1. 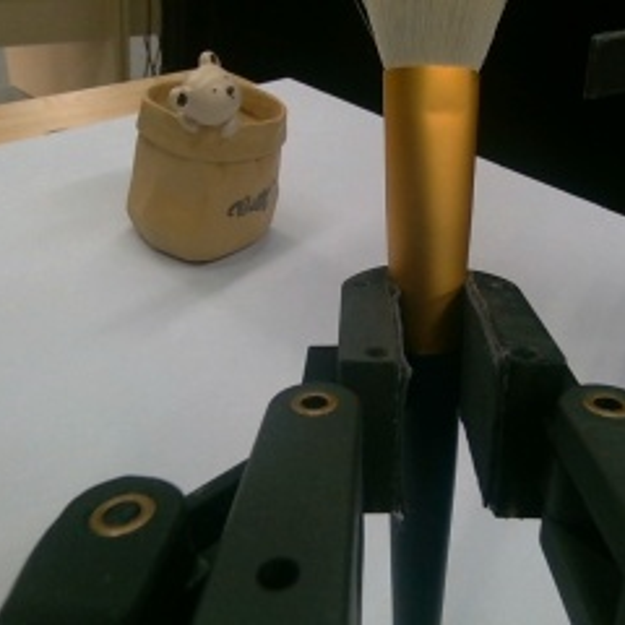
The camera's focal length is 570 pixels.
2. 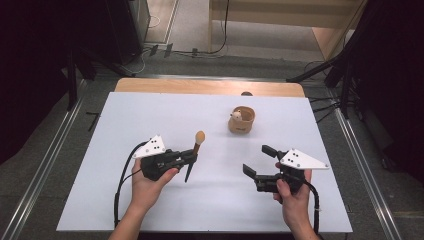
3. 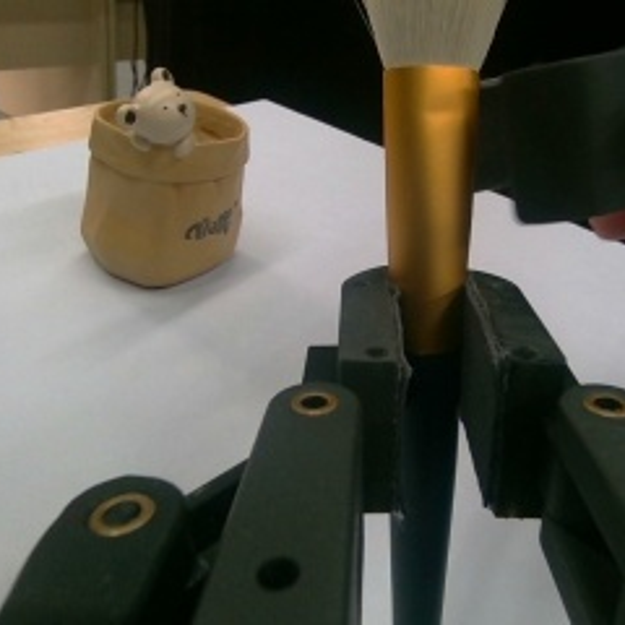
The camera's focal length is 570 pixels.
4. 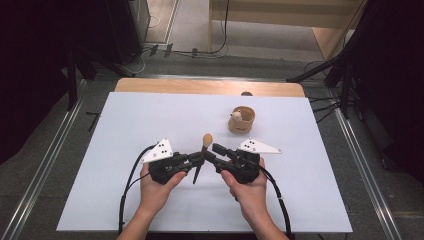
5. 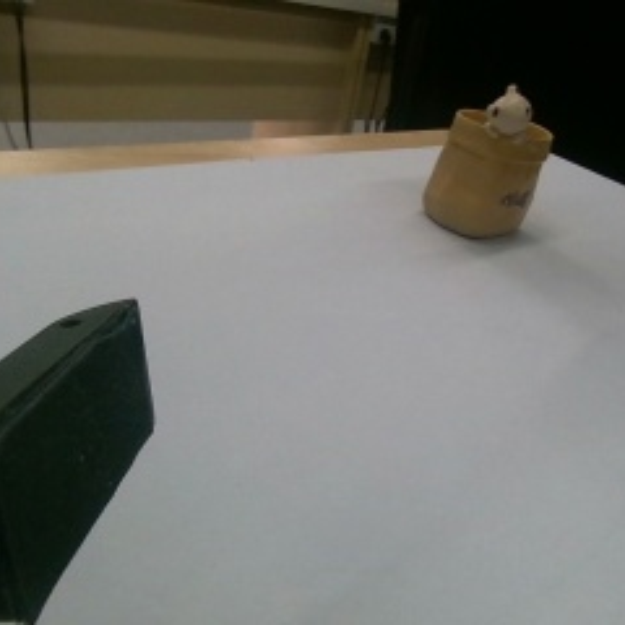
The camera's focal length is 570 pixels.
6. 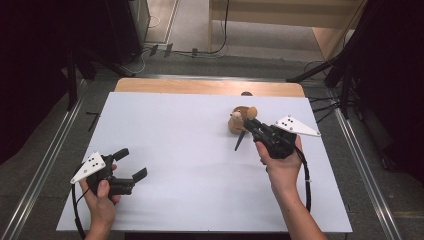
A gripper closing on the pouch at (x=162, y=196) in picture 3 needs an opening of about 2.9 inches.
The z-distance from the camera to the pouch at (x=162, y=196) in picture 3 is 10.6 inches.
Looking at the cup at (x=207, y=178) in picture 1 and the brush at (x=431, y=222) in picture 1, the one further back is the cup.
